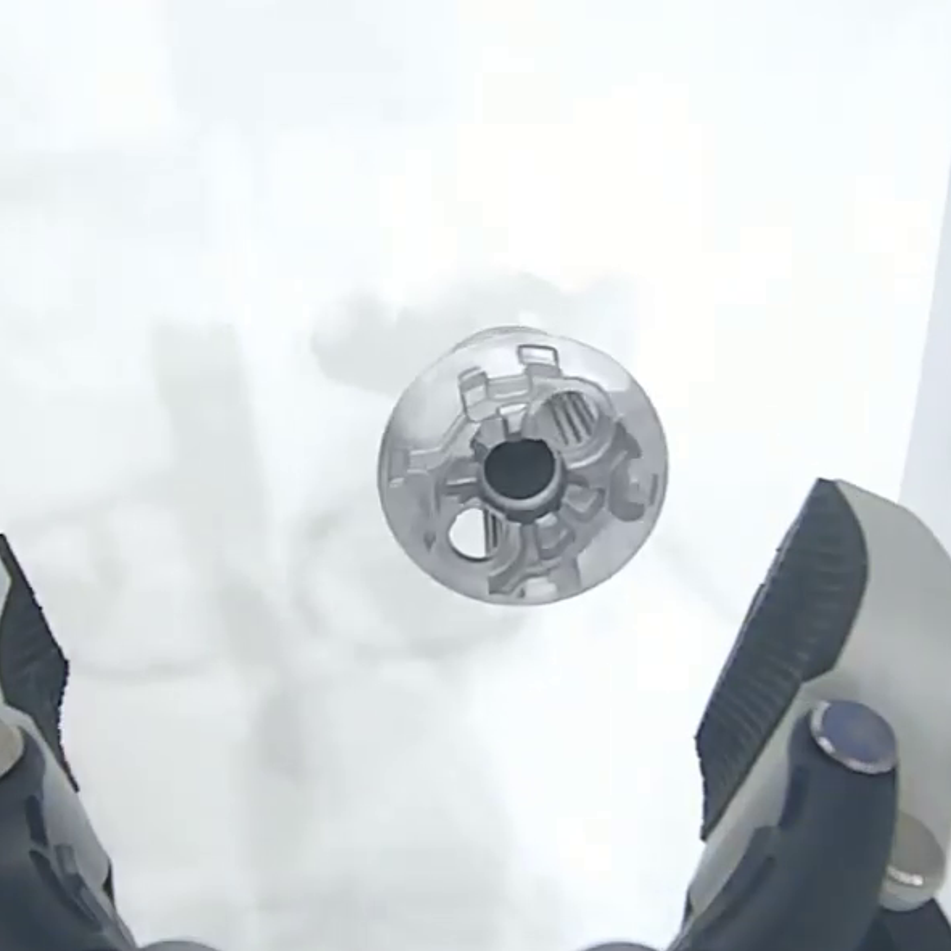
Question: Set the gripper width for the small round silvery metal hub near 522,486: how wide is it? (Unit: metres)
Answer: 0.055 m

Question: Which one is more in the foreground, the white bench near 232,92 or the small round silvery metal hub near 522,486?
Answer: the small round silvery metal hub

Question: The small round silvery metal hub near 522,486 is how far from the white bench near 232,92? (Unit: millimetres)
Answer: 117 mm

